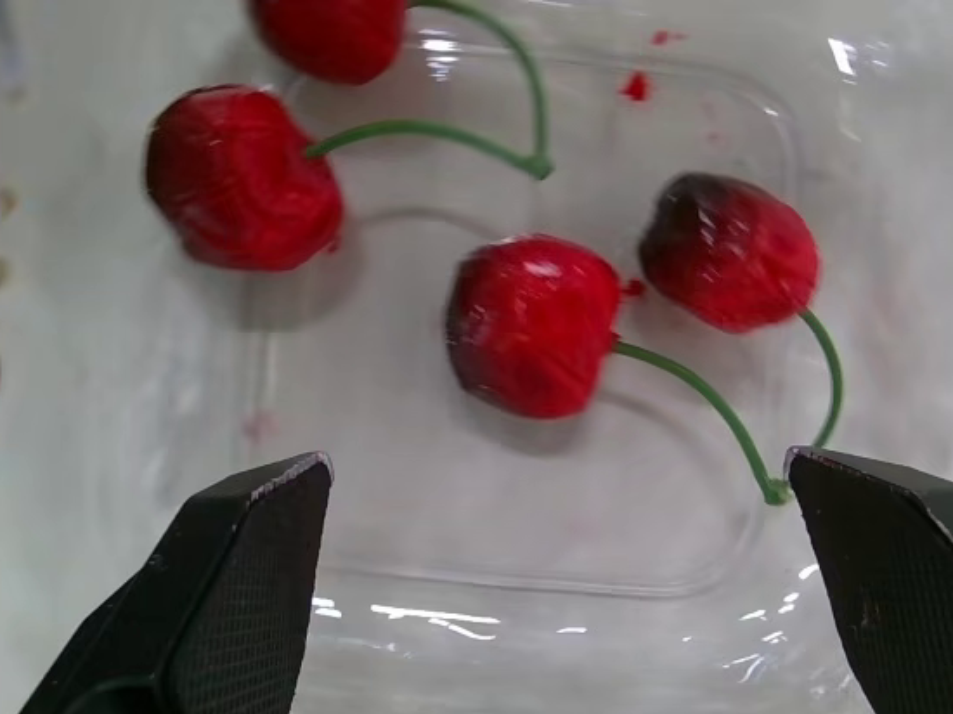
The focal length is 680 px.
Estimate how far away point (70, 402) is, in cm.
12.7
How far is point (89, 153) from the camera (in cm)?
12.5
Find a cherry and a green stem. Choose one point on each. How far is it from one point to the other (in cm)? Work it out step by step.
Cherry: pixel (532, 304), depth ~ 11.1 cm
Green stem: pixel (538, 165), depth ~ 12.8 cm
Offset in the image plane ~ 2.9 cm
Depth offset = 12.8 - 11.1 = 1.7 cm
Total distance = sqrt(offset in the image plane**2 + depth offset**2) = sqrt(2.9**2 + 1.7**2) = 3.4 cm
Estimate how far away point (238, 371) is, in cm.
12.9
